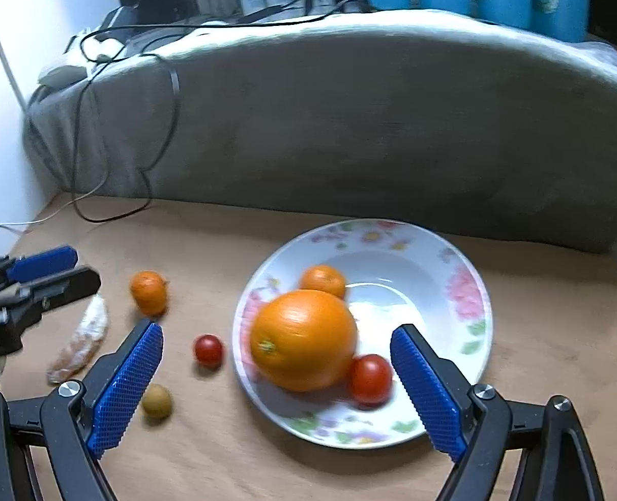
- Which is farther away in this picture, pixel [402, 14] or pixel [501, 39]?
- Pixel [402, 14].
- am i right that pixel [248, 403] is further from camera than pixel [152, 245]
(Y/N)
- N.
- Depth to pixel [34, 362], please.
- 0.222m.
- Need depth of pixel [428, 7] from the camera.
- 0.331m.
